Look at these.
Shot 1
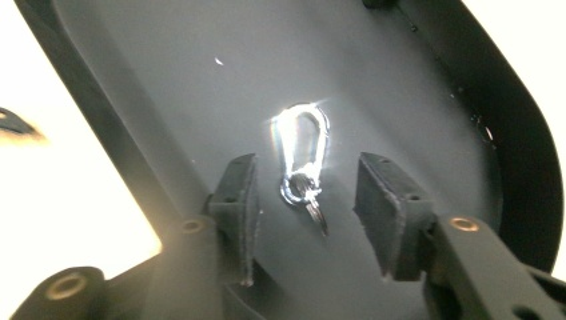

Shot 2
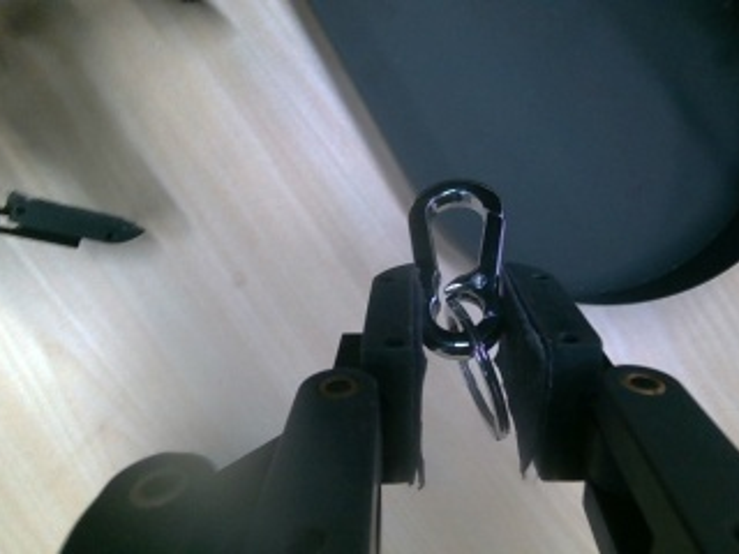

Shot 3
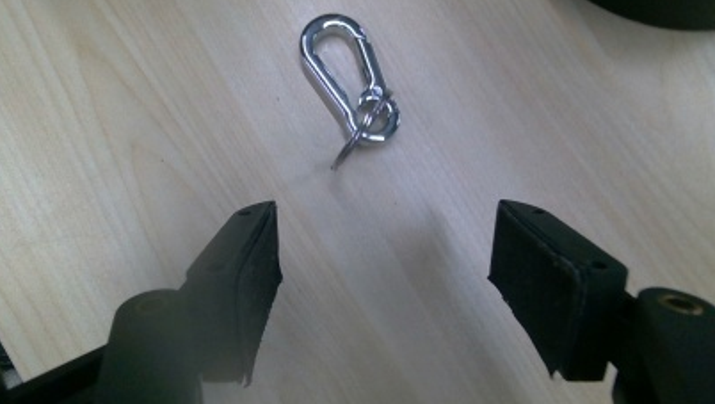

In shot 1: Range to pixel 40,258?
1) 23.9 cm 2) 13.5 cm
2) 13.5 cm
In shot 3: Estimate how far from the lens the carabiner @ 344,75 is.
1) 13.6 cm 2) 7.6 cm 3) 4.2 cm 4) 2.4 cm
1) 13.6 cm
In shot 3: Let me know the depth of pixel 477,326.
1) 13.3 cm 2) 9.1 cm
1) 13.3 cm
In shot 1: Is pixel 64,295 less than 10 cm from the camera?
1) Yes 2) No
1) Yes
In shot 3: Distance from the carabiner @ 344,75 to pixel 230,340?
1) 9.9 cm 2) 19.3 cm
1) 9.9 cm
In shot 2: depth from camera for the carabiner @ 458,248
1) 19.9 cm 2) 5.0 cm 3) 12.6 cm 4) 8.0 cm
1) 19.9 cm
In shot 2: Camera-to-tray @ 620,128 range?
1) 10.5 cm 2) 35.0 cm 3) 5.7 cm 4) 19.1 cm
4) 19.1 cm
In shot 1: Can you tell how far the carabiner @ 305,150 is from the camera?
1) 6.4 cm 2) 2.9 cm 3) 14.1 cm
3) 14.1 cm
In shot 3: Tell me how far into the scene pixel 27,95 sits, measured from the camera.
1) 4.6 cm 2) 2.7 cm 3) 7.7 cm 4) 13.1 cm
4) 13.1 cm
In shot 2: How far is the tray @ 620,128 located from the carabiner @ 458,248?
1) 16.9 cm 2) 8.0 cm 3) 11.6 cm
2) 8.0 cm
